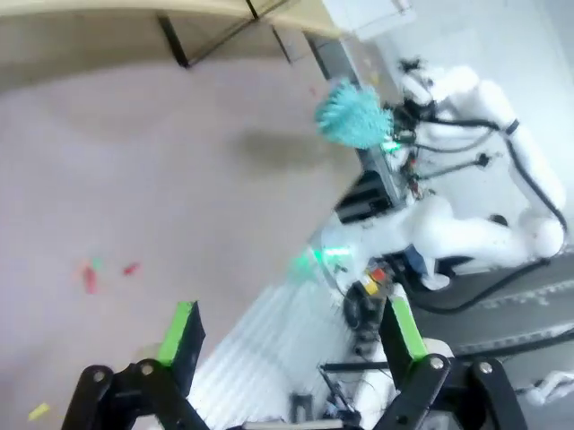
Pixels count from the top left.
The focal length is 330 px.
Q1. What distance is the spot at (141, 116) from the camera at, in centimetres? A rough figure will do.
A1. roughly 40 centimetres

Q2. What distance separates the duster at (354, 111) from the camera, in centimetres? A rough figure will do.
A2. roughly 50 centimetres

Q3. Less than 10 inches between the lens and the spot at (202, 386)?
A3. nope

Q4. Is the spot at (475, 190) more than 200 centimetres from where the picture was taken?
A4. yep

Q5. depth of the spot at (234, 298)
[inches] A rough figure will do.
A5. roughly 19 inches

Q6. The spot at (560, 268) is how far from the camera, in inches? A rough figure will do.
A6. roughly 116 inches

